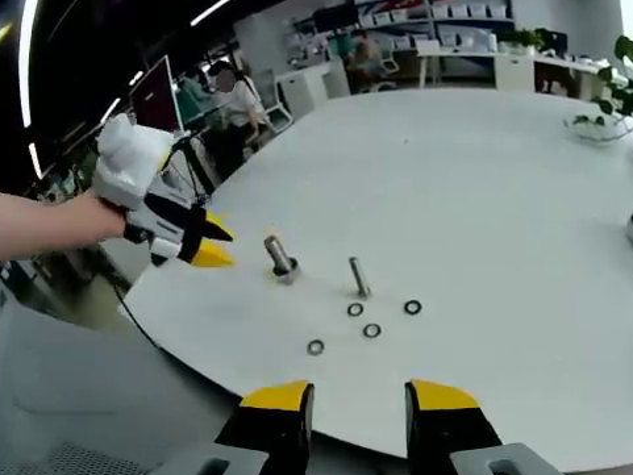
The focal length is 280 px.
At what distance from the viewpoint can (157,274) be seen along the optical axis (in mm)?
521

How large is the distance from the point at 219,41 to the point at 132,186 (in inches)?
212.43

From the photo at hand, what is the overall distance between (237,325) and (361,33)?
4.65 m

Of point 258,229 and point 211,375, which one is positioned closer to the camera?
point 211,375

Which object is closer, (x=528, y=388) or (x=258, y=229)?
(x=528, y=388)

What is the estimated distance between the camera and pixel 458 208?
0.37 m

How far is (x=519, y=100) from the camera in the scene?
682 millimetres

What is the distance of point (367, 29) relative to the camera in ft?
13.10

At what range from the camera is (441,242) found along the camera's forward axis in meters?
0.33

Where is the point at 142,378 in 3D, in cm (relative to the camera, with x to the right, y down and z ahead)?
(-27.4, 20.4, 32.6)

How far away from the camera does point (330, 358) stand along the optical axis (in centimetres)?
26.5

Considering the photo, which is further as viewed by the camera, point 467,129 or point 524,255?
point 467,129

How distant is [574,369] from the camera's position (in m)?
0.15

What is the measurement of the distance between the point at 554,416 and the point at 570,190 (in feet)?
1.23

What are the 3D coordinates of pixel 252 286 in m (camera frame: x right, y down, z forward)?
(-0.093, 0.068, 0.388)

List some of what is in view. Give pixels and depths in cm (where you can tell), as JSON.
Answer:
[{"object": "grey mesh chair", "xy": [76, 458]}, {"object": "stud", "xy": [283, 258], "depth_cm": 35.5}, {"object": "post", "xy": [359, 278], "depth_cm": 29.1}]

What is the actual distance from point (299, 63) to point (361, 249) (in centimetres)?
474.9

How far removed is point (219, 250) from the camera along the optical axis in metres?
0.29
